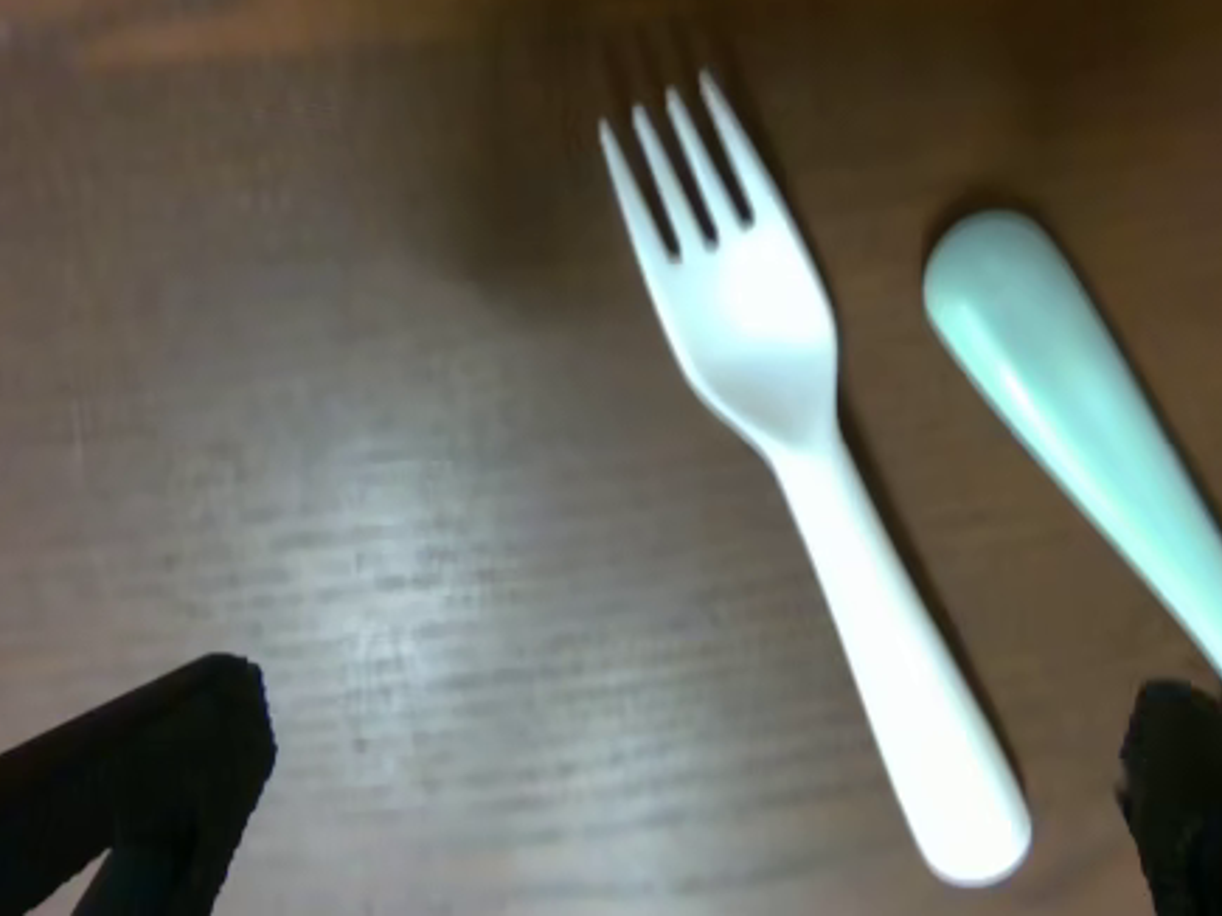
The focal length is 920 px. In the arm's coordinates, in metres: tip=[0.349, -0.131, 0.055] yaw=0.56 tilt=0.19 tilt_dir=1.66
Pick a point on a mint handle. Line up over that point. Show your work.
Mint handle: pixel (1119, 493)
Where the gripper would land: (656, 502)
Offset right in the picture ~ 0.083 m
Offset up in the picture ~ 0.001 m
Picture right, in the arm's axes = (cos(yaw), sin(yaw)) = (cos(0.56), sin(0.56)) = (0.847, 0.531)
Picture up, in the arm's axes = (-sin(yaw), cos(yaw)) = (-0.531, 0.847)
Move = offset right * picture right + offset up * picture up = 0.083 * (0.847, 0.531) + 0.001 * (-0.531, 0.847) = (0.070, 0.045) m
New position = tip + move = (0.349, -0.131) + (0.070, 0.045) = (0.419, -0.086) m
Length of the move = sqrt(0.070**2 + 0.045**2) = 0.083 m
Already lined up (within 0.02 m)? 0.083 >= 0.02, so no
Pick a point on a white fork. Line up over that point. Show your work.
White fork: pixel (787, 439)
Where the gripper would land: (656, 502)
Offset right in the picture ~ 0.023 m
Offset up in the picture ~ 0.012 m
Picture right, in the arm's axes = (cos(yaw), sin(yaw)) = (cos(0.56), sin(0.56)) = (0.847, 0.531)
Picture up, in the arm's axes = (-sin(yaw), cos(yaw)) = (-0.531, 0.847)
Move = offset right * picture right + offset up * picture up = 0.023 * (0.847, 0.531) + 0.012 * (-0.531, 0.847) = (0.013, 0.022) m
New position = tip + move = (0.349, -0.131) + (0.013, 0.022) = (0.362, -0.109) m
Length of the move = sqrt(0.013**2 + 0.022**2) = 0.026 m
Already lined up (within 0.02 m)? 0.026 >= 0.02, so no
